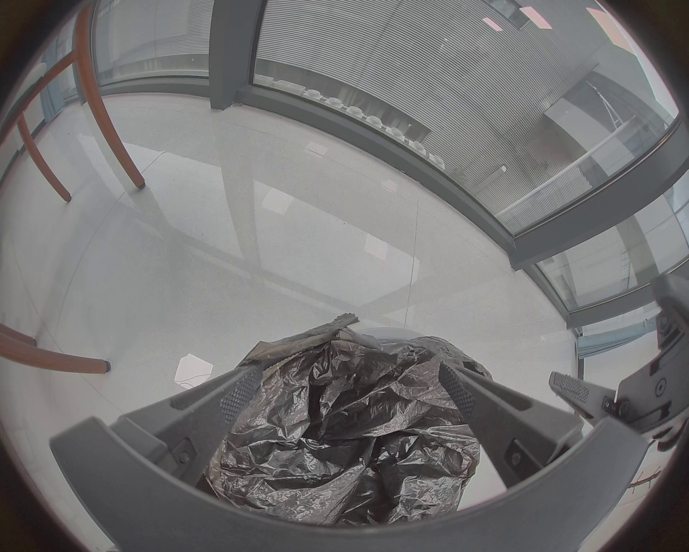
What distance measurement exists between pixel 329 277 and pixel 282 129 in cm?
51.0

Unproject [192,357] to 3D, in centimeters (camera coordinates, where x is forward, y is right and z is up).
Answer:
(24.6, -26.1, -13.7)

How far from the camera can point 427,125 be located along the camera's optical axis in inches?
19.99

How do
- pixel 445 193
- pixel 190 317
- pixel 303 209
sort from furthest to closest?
pixel 445 193 → pixel 303 209 → pixel 190 317

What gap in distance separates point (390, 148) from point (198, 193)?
1.971ft

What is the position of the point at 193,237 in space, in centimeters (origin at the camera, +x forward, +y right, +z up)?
(30.8, -30.6, 7.9)

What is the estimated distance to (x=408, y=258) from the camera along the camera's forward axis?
18.99 inches

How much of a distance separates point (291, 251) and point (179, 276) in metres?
0.23

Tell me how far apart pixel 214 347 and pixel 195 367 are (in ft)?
0.17

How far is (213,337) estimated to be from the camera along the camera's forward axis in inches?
10.70

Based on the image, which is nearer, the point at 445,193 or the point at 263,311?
the point at 263,311

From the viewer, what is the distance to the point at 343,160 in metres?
0.52

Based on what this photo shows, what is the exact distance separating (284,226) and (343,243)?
136 millimetres

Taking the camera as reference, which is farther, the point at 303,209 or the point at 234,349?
the point at 303,209

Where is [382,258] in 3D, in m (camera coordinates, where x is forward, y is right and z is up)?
(0.450, 0.089, 0.043)

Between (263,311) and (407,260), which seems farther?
(407,260)

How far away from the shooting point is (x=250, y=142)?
0.43 m

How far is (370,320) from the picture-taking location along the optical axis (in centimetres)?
38.8

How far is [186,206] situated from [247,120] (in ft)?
1.25

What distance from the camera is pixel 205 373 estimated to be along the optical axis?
24.7 centimetres

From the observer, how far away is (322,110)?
509mm

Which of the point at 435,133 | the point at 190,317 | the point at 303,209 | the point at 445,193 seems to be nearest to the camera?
the point at 190,317

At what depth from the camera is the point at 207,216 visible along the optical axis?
0.33 meters
